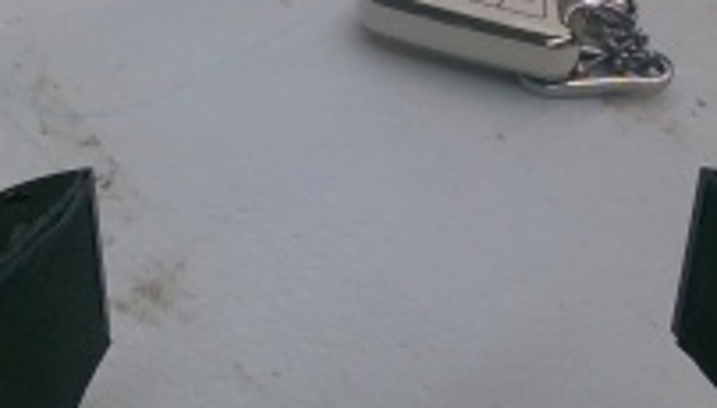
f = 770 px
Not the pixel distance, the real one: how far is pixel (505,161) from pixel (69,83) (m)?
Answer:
0.127 metres.
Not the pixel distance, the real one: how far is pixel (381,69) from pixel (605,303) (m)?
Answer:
0.097 metres.
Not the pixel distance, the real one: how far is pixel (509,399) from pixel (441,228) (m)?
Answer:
0.047 metres.
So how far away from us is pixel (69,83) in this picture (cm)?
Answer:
22.3 centimetres.
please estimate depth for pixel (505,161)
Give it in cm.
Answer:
20.9 centimetres.
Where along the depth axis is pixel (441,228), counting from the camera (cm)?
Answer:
19.2 centimetres.
